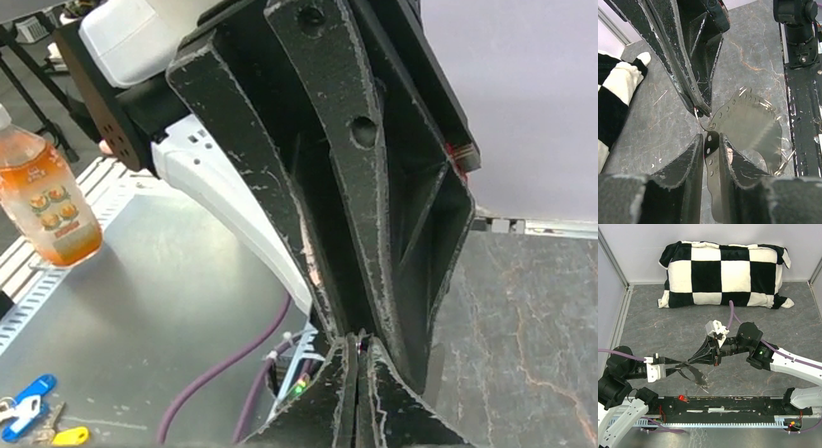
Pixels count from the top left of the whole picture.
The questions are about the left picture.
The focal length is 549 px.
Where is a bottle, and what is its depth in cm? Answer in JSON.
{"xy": [33, 184], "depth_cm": 60.4}
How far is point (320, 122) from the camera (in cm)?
17.6
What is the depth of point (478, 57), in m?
0.595
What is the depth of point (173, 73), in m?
0.162
